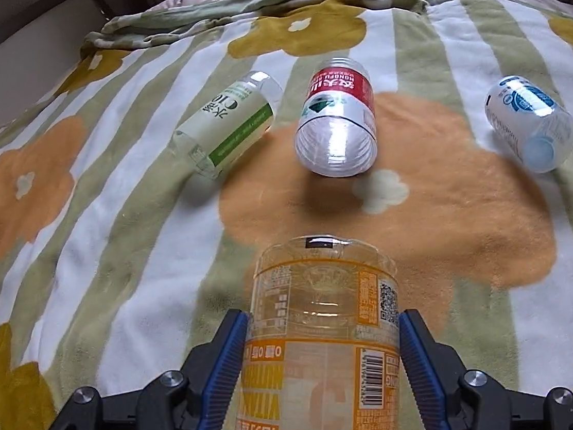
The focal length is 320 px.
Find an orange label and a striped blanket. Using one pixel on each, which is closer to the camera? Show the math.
Orange label: pixel (367, 281), depth ≈ 10.1 cm
Striped blanket: pixel (75, 255), depth ≈ 26.0 cm
Comparison: 10.1 < 26.0
Closer: orange label
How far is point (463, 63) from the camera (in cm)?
33.1
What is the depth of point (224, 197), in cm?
26.9
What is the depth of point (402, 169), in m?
0.25
